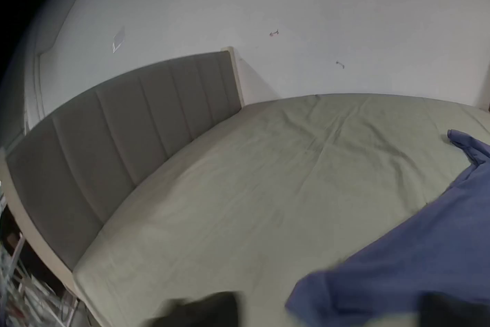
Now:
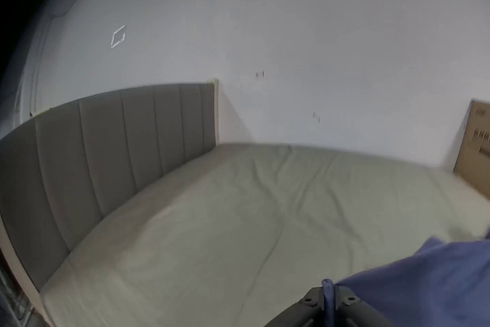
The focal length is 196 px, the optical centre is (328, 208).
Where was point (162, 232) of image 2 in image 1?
[196, 179]
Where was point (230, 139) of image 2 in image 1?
[255, 100]
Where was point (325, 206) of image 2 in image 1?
[364, 134]
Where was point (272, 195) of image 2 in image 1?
[306, 131]
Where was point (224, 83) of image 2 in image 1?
[238, 48]
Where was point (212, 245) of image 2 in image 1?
[248, 178]
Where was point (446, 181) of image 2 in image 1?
[483, 117]
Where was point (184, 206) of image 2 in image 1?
[217, 155]
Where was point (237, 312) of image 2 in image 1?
[278, 232]
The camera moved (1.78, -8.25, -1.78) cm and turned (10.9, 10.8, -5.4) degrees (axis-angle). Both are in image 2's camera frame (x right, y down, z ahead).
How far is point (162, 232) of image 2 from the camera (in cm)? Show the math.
In image 1: (196, 179)
Lens distortion: too large to triangulate
Depth by eye ≈ 33.5 cm
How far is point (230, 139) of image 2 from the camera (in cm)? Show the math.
In image 1: (255, 100)
Lens distortion: too large to triangulate
Depth by eye ≈ 103.8 cm
